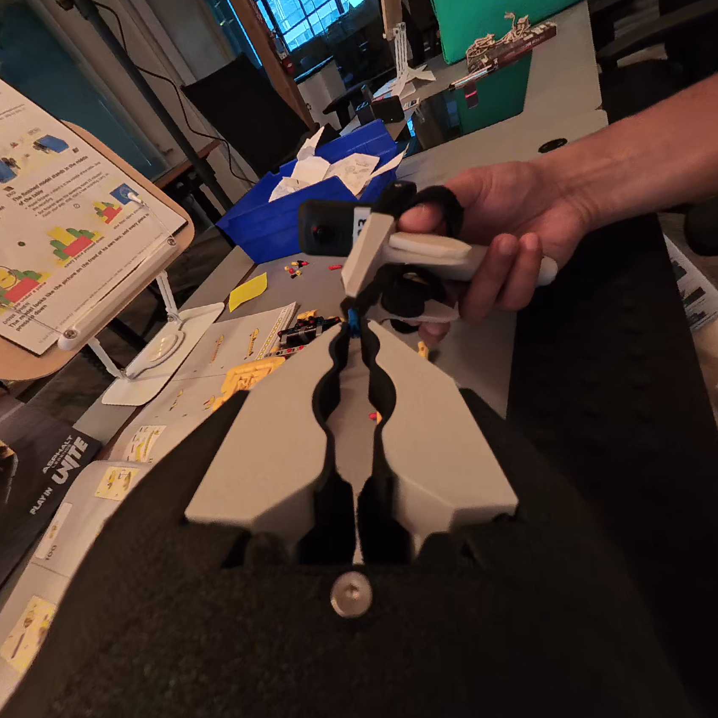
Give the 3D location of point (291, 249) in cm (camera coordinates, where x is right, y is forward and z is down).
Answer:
(-12.2, 62.7, -20.2)

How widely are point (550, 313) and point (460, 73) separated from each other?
112.7 cm

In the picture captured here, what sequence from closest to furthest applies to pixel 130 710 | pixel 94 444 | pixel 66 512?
pixel 130 710, pixel 66 512, pixel 94 444

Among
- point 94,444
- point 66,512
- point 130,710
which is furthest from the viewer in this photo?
point 94,444

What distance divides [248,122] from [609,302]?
1521mm

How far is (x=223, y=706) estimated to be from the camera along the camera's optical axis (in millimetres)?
40

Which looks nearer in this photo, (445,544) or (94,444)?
(445,544)

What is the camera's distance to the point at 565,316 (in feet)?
0.822

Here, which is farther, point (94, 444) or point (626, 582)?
point (94, 444)

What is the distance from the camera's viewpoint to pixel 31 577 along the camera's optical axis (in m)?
0.351

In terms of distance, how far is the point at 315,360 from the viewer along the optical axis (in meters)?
0.108

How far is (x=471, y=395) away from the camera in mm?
94

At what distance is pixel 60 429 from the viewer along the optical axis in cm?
43.9

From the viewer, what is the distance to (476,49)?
98.8cm

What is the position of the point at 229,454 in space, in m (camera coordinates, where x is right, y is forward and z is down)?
(-0.029, 0.077, 0.021)

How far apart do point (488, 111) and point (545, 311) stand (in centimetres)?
61.9

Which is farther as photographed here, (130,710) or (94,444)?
(94,444)

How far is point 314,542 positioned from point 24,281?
46.7 centimetres

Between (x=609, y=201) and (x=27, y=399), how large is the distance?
423.6cm

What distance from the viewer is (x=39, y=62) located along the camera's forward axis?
3.203 meters

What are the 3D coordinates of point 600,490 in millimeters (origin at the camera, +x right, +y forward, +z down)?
(122, 172, 66)

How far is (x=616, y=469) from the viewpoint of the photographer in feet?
0.573

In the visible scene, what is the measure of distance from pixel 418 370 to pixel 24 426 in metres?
0.524
